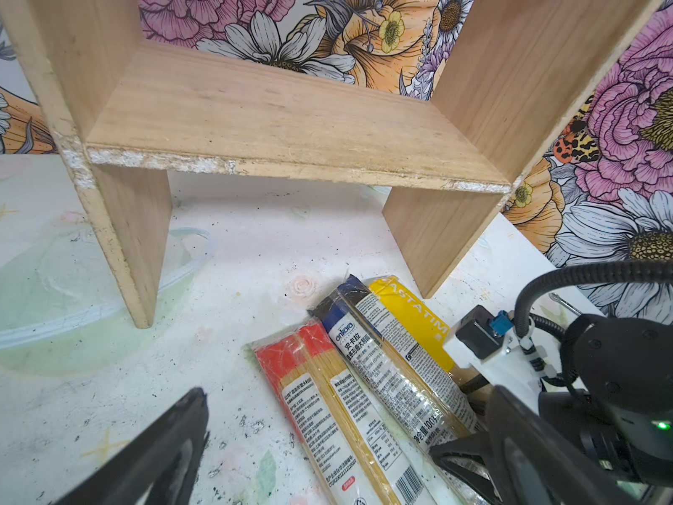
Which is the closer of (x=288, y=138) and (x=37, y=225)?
(x=288, y=138)

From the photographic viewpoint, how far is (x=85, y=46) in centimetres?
18.1

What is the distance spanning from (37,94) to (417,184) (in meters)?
0.27

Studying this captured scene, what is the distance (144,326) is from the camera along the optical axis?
0.33m

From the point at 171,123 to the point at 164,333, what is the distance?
0.727ft

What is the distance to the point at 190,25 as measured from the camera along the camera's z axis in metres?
0.43

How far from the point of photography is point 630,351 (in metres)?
0.17

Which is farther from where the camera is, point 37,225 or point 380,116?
point 37,225

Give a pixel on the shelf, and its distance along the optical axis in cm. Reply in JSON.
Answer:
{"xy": [288, 118], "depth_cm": 26.9}

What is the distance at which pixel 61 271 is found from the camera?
1.143ft

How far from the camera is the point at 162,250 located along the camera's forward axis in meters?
0.39

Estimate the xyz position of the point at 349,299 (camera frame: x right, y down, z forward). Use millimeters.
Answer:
(17, 58, 380)

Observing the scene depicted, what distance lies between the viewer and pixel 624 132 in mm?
527

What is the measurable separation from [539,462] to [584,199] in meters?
0.74

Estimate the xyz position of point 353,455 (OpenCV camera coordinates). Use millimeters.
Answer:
(16, 178, 271)

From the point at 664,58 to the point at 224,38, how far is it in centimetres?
76.2

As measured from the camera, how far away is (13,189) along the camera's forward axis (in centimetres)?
40.3

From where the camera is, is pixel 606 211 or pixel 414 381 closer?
pixel 414 381
